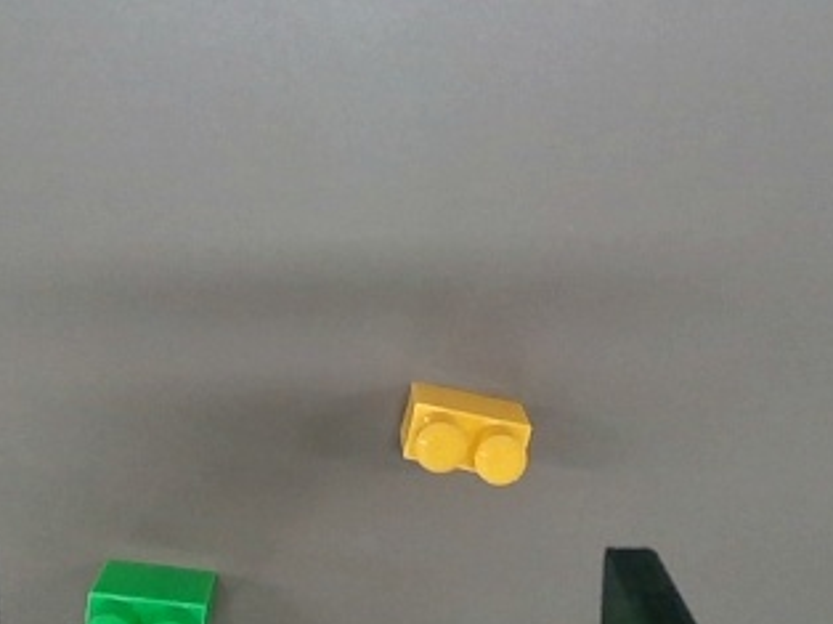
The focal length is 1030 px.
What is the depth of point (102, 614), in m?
0.531
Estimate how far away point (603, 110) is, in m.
0.550
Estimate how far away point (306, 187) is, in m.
0.552
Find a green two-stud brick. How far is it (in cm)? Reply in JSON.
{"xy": [152, 617], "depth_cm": 53.3}
